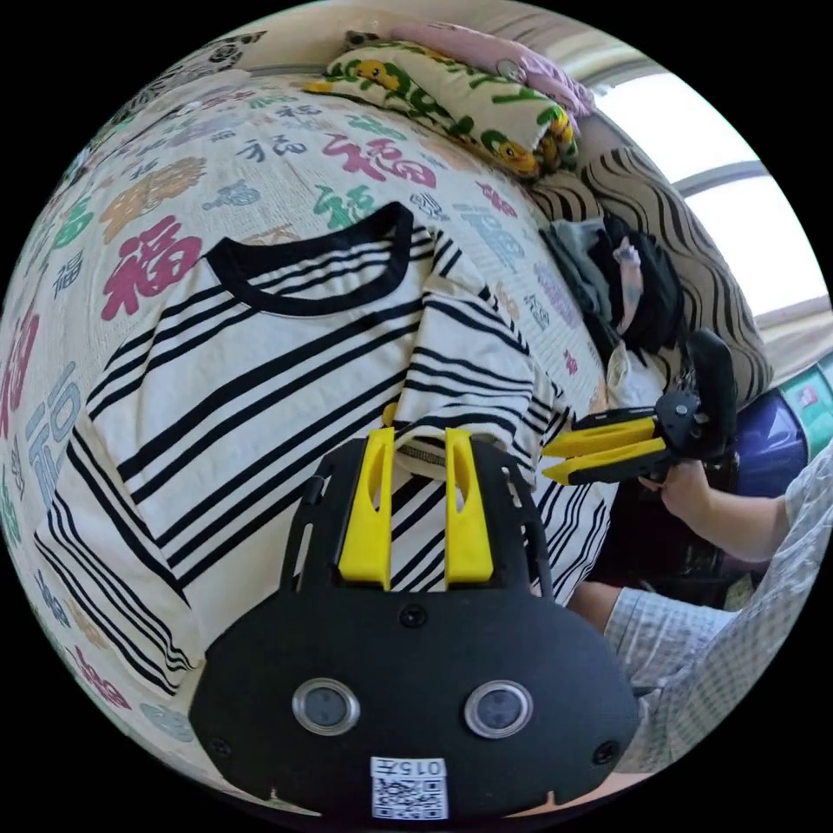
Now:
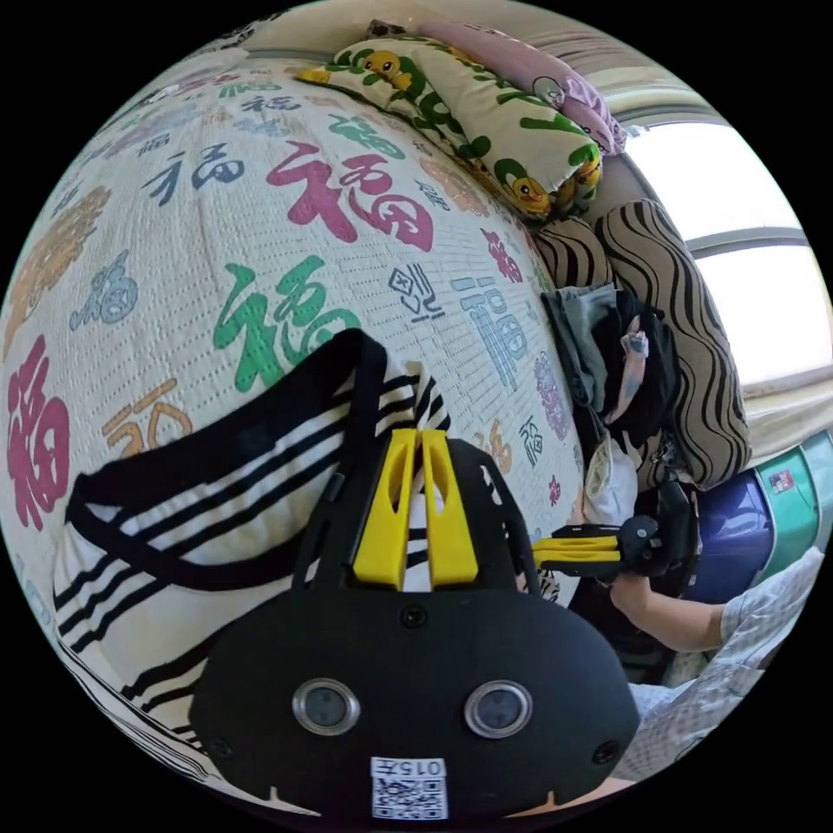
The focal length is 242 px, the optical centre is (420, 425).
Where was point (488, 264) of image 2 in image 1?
[482, 201]
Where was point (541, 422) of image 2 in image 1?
[545, 303]
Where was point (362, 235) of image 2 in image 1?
[389, 178]
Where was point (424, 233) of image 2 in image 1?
[429, 179]
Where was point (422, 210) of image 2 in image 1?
[426, 168]
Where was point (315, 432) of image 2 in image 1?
[374, 248]
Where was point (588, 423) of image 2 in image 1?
[600, 329]
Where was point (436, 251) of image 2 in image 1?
[439, 188]
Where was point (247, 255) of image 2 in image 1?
[326, 182]
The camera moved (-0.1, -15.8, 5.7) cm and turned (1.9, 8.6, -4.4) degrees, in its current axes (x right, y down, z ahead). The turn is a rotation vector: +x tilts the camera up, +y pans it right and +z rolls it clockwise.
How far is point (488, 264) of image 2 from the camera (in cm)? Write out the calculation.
Match in image 1: (482, 201)
Lens distortion: too large to triangulate
Depth by eye ≈ 27.8 cm
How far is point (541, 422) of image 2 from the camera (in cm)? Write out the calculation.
Match in image 1: (545, 303)
Lens distortion: too large to triangulate
Depth by eye ≈ 29.0 cm
